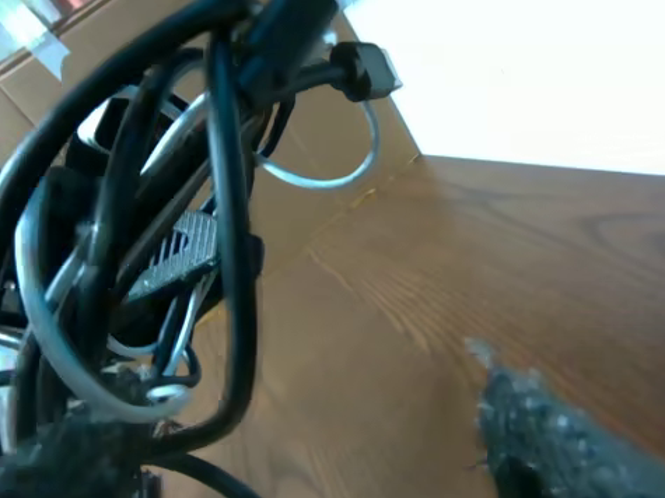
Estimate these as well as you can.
The camera sees the point at (493, 234) at a depth of 65.2 cm.
Measured point to point, the point at (581, 446) and the point at (403, 162) are 99.9 cm apart.
Going straight from the point at (563, 262) to the point at (657, 392) covers 19.4 cm.
From where the picture was taken, the point at (566, 431) is about 7.3 cm away.
The actual distance between the point at (493, 234) and the point at (566, 431) is close to 61.2 cm.
